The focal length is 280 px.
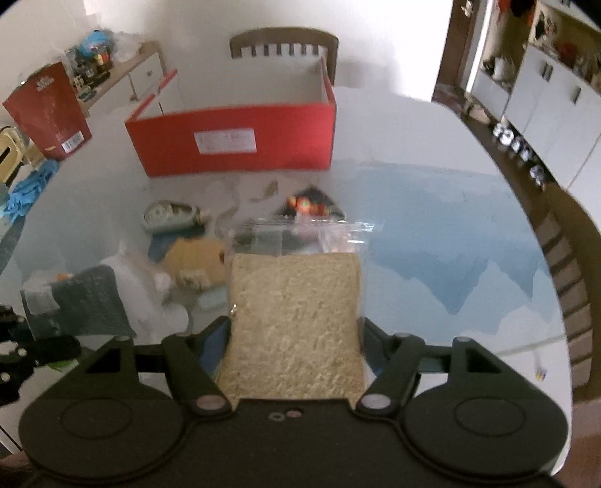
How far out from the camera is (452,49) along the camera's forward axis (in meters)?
1.997

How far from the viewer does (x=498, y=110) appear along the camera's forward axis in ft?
6.011

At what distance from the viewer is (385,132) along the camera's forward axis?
1.455 ft

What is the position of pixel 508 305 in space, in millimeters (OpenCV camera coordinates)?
(259, 60, 262)

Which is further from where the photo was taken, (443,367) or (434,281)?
(434,281)

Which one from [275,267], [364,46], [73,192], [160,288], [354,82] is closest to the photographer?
[275,267]

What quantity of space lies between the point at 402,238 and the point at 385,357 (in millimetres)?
251

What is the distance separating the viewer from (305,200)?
307 millimetres

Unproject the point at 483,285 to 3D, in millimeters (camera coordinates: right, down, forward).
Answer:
(228, 34, 280)

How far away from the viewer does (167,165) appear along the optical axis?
1.207ft

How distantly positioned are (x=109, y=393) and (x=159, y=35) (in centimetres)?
141.0

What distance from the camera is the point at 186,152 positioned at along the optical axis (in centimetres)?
34.8

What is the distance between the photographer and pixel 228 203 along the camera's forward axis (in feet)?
1.154

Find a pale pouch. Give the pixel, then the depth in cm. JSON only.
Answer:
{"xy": [169, 216], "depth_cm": 32.4}

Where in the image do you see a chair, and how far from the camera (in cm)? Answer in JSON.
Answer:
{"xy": [282, 41], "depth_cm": 91.6}

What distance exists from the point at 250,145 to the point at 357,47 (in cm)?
103.8

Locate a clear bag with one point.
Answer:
[293, 319]

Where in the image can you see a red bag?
(45, 109)

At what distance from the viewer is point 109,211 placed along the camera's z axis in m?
0.355

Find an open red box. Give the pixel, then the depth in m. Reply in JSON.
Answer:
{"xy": [233, 139], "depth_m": 0.333}

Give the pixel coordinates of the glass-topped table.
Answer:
(432,225)

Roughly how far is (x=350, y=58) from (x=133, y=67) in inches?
36.16

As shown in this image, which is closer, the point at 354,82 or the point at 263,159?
the point at 263,159
